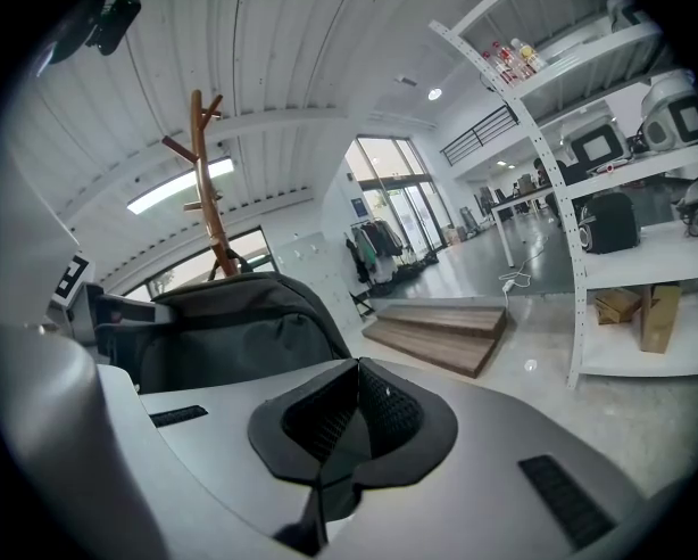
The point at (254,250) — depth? ~124.0in
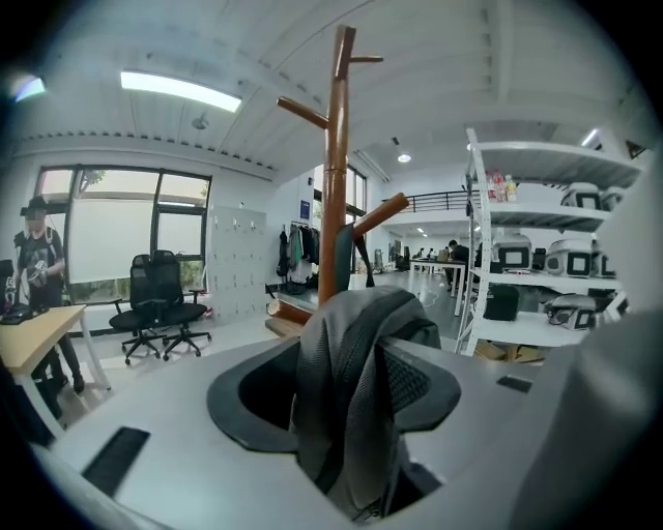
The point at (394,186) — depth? ~253.7in
